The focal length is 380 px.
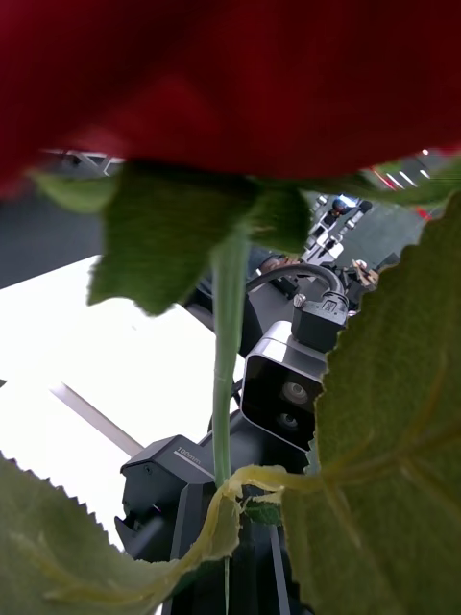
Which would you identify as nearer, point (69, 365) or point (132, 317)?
point (69, 365)

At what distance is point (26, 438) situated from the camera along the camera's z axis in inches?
19.59

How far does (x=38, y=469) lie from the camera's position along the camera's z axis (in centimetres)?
47.9

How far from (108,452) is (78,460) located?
51 millimetres

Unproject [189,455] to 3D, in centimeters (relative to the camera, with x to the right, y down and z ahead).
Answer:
(-1.8, 6.7, 17.0)

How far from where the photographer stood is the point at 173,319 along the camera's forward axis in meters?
0.820

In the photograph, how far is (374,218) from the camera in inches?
179.19

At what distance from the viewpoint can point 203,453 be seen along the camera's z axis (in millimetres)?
173

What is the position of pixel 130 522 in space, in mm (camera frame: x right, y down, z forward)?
(-48, 105, 182)

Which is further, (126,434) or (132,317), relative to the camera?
(132,317)

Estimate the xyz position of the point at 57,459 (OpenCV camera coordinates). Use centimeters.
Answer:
(-23.1, 20.5, 50.3)

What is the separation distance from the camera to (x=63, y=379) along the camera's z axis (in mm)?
607

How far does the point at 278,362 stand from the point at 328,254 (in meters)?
4.374

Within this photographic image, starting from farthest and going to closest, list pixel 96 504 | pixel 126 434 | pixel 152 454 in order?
pixel 126 434 > pixel 96 504 > pixel 152 454

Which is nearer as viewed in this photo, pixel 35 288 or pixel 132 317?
pixel 35 288

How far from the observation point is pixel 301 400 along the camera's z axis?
0.137 metres

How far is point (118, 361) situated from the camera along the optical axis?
0.720 metres

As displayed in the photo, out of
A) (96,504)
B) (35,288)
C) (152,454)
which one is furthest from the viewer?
(35,288)

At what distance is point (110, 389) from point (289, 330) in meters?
0.574

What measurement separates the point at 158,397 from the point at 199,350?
0.478 ft

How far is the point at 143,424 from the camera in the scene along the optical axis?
64.3 cm

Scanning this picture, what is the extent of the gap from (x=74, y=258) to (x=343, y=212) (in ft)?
9.925

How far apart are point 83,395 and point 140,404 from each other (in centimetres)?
11.0
